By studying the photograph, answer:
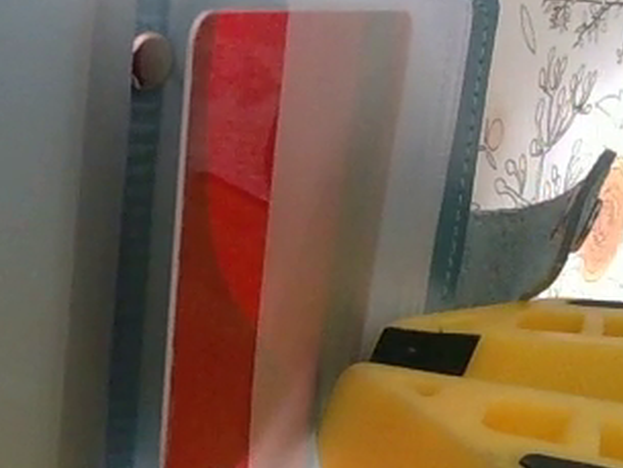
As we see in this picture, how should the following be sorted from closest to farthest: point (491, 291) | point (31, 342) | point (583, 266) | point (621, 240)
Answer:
point (31, 342)
point (491, 291)
point (583, 266)
point (621, 240)

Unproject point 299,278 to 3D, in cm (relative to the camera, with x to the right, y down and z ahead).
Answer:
(-0.2, 0.6, 11.1)

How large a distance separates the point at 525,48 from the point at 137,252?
11.4 cm

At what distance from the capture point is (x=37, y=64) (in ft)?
0.232

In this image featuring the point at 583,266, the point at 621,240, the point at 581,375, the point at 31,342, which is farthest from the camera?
the point at 621,240

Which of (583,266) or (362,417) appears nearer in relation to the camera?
(362,417)

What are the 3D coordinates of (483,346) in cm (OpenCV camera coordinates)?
(2.7, 1.8, 13.0)

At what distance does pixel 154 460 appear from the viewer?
0.093 m

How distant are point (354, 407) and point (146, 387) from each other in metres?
0.035

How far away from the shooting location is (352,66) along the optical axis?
0.355 ft

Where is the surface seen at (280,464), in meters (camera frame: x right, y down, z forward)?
(-0.005, 0.034, 0.117)

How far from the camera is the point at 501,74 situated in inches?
6.54

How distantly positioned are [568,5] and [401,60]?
0.081m

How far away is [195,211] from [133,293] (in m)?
0.011

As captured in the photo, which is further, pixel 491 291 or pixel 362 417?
pixel 491 291

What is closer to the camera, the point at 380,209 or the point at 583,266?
the point at 380,209

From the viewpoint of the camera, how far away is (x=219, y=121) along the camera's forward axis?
3.40 inches

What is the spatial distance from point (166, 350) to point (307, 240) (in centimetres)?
2.9

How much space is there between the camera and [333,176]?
11.2 centimetres

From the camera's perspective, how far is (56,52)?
0.072 m

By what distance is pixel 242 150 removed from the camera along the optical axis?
0.299ft

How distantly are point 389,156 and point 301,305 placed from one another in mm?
29

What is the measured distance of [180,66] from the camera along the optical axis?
0.275 ft
